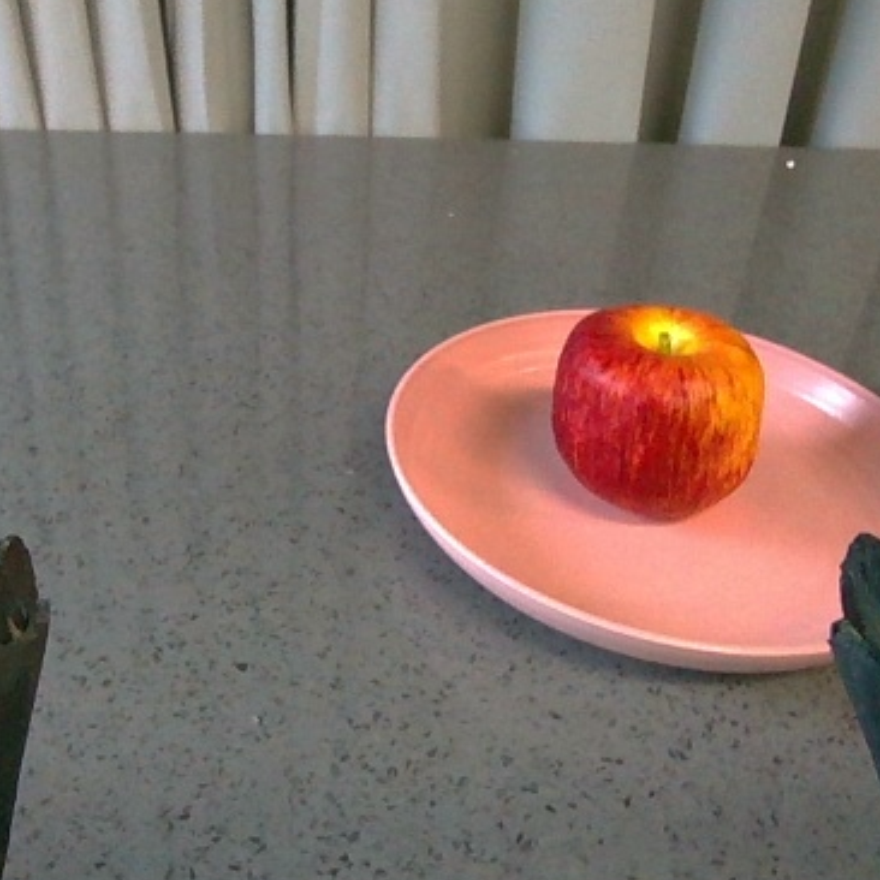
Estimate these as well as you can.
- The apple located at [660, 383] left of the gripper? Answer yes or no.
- No.
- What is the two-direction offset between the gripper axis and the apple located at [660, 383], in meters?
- 0.094 m to the right and 0.092 m down.
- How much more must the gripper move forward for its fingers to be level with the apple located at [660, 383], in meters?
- 0.179 m.
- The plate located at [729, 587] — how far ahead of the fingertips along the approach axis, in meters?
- 0.152 m.
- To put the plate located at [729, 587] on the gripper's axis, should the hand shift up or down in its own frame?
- Down.
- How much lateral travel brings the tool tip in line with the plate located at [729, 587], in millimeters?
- 119 mm to the right.
